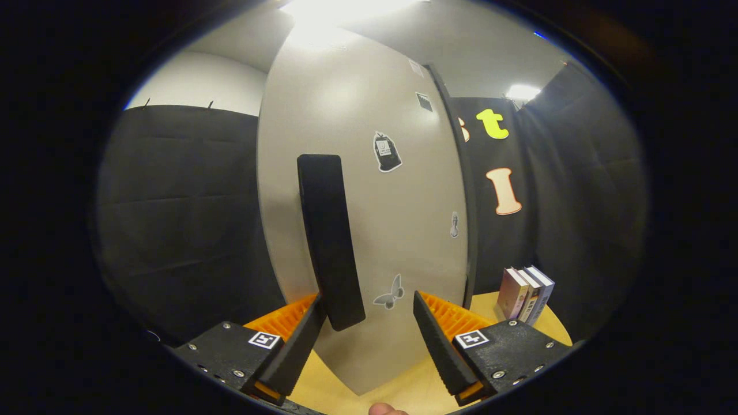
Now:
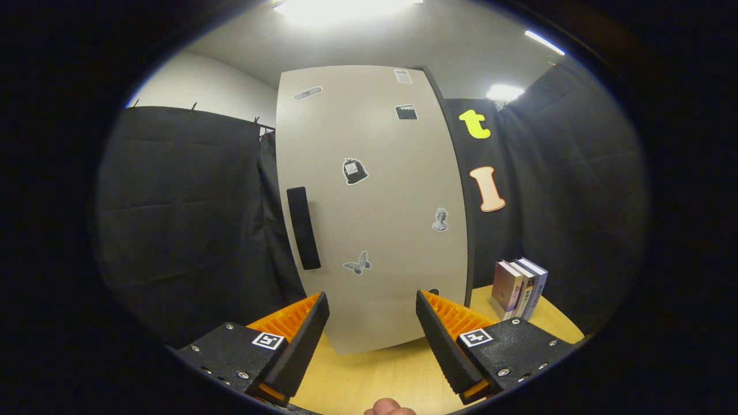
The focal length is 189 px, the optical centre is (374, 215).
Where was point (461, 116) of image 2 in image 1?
[478, 115]
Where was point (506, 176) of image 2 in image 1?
[524, 178]
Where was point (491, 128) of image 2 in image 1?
[509, 129]
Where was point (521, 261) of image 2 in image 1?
[530, 269]
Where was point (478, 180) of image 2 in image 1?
[494, 182]
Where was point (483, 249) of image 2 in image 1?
[494, 255]
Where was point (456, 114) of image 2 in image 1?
[473, 113]
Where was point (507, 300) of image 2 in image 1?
[510, 308]
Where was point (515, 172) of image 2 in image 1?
[533, 174]
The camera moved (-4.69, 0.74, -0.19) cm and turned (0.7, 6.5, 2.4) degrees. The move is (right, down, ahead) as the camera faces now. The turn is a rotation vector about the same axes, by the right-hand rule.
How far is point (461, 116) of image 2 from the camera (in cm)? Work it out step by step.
In image 1: (478, 115)
Lens distortion: too large to triangulate
Depth by eye ~ 104.7 cm
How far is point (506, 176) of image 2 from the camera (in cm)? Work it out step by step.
In image 1: (524, 178)
Lens distortion: too large to triangulate
Depth by eye ~ 96.4 cm
